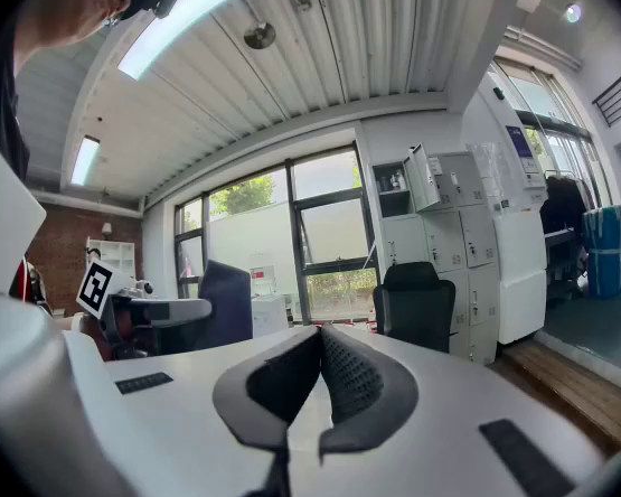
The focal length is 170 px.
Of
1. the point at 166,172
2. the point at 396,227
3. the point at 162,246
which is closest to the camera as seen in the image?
the point at 396,227

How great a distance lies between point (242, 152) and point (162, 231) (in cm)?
227.1

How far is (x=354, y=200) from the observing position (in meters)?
2.055

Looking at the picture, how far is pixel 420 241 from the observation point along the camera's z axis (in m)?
1.100

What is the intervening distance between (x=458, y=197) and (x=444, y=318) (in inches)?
35.48

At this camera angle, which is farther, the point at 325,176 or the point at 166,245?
the point at 166,245

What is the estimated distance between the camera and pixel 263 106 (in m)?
1.636

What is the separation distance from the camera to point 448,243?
1.032 m

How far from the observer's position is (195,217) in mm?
2915

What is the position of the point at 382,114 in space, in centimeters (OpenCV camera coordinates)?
(85.9, -163.2, 163.2)

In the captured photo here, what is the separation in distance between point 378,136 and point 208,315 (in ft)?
7.272

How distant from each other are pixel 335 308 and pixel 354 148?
2.132 meters

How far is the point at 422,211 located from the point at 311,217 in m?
1.388

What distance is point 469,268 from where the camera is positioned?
3.192 ft

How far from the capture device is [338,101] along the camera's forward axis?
5.414 feet

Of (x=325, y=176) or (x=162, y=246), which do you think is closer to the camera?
(x=325, y=176)

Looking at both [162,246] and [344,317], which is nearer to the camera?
[344,317]

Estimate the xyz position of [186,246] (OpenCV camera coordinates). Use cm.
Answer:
(-245.4, -1.8, 296.2)

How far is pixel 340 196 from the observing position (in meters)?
2.028

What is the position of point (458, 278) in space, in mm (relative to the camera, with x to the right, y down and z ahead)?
(1087, 229, 999)

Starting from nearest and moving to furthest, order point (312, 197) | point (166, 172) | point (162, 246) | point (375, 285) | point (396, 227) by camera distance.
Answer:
point (396, 227) < point (375, 285) < point (312, 197) < point (166, 172) < point (162, 246)

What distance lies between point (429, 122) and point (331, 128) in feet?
3.952

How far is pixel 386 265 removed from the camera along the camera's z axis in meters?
1.171
